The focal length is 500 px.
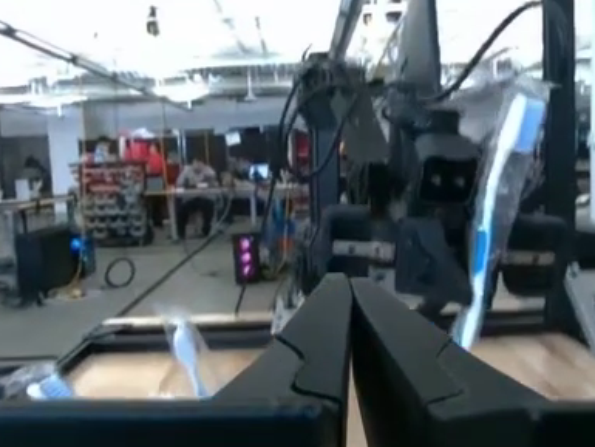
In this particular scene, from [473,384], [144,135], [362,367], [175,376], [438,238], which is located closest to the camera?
[473,384]

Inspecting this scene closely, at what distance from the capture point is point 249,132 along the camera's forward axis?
4.152m

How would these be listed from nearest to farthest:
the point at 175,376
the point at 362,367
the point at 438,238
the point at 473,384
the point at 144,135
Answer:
the point at 473,384
the point at 362,367
the point at 438,238
the point at 175,376
the point at 144,135

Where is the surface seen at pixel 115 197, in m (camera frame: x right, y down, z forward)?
(-1.503, -0.218, 4.130)

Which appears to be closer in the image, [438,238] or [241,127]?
[438,238]

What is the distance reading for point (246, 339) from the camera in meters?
0.621

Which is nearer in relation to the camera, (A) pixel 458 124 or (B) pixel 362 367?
(B) pixel 362 367

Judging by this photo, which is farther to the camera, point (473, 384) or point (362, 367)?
point (362, 367)

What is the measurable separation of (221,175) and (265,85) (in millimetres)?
827

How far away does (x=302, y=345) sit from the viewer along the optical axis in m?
0.073

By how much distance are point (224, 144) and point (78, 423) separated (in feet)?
13.821

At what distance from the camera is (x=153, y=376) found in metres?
0.525

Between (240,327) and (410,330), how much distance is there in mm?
576

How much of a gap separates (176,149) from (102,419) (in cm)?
427.3

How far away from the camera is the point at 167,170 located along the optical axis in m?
4.151

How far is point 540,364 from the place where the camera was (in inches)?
20.66

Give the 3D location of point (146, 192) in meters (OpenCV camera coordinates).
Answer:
(-1.255, -0.258, 4.153)

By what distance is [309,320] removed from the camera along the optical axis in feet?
0.270

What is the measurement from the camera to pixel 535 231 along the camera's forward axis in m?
0.375

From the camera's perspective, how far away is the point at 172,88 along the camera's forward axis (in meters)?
4.104

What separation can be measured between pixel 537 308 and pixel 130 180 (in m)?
3.900

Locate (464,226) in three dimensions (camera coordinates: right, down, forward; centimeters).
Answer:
(10.3, 0.2, 30.7)
